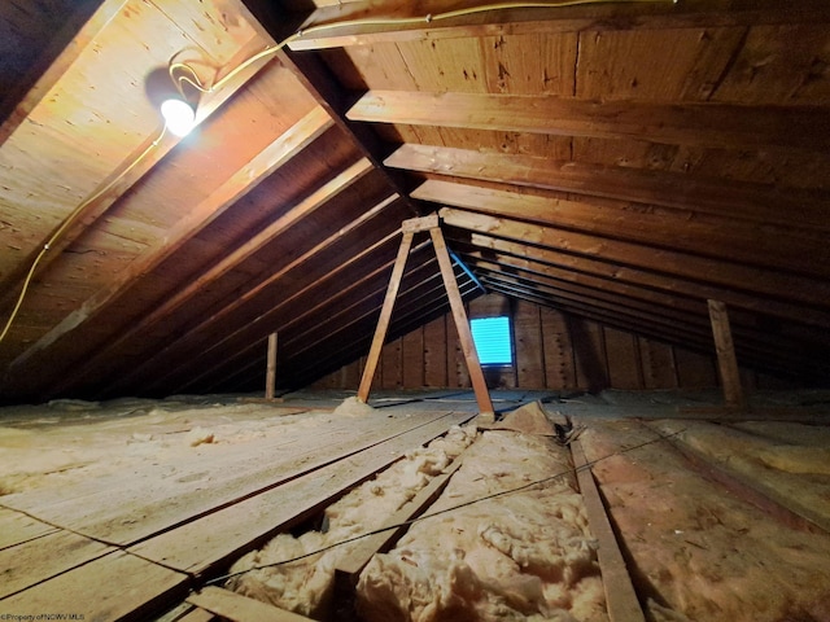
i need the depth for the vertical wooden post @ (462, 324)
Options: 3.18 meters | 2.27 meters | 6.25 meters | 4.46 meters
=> 3.18 meters
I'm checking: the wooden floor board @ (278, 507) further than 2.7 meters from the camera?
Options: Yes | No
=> No
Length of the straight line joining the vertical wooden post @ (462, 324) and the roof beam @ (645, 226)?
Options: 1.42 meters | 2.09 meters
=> 1.42 meters
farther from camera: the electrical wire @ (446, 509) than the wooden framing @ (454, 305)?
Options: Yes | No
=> No
